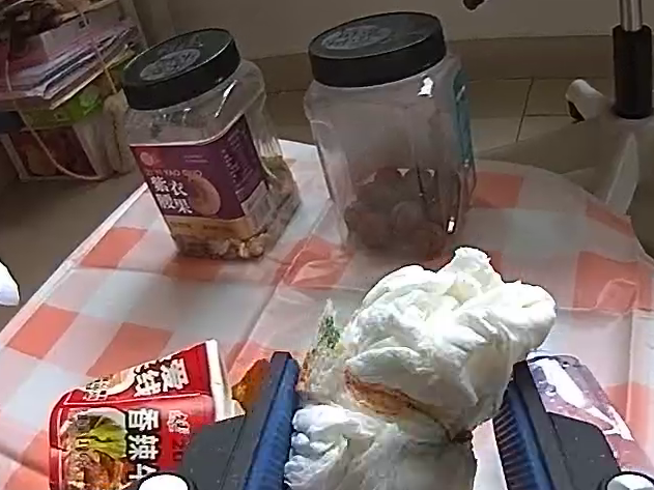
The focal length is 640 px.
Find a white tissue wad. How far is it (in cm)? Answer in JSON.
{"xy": [380, 470], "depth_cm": 10.2}
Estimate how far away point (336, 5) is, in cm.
130.6
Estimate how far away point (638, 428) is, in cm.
31.1
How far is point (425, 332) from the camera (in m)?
0.11
